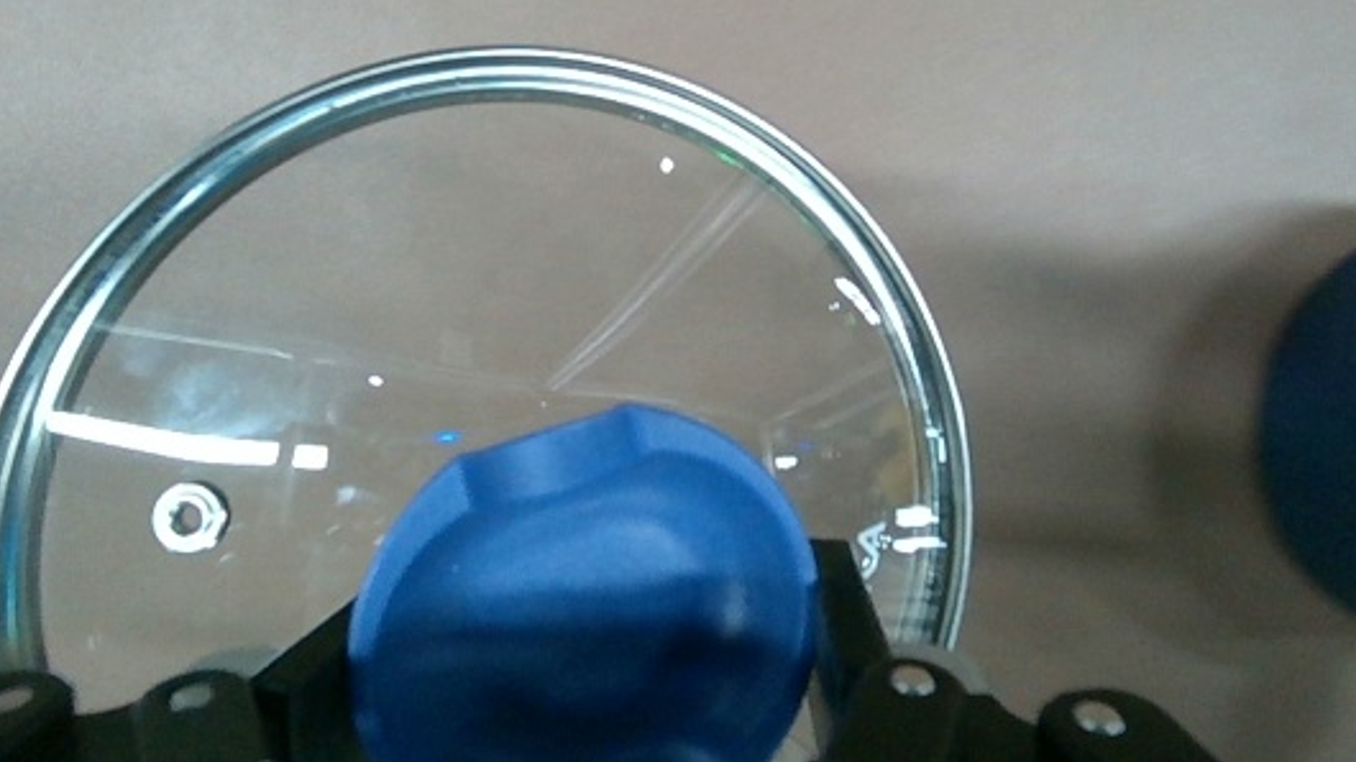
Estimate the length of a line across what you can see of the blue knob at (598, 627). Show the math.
Actual size ≈ 5.9 cm
Endpoints: (354, 702), (812, 562)
Size in the image = √((812 − 354)² + (702 − 562)²) = 479 px
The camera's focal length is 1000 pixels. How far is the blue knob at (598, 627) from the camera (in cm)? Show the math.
Depth = focal length × actual size ÷ size in the image = 1000 × 5.9 ÷ 479 = 12.3 cm
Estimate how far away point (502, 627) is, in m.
0.12
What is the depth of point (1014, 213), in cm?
34.8
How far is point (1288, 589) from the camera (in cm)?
36.0
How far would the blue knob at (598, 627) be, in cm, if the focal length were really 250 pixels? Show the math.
Depth = focal length × actual size ÷ size in the image = 250 × 5.9 ÷ 479 = 3.1 cm
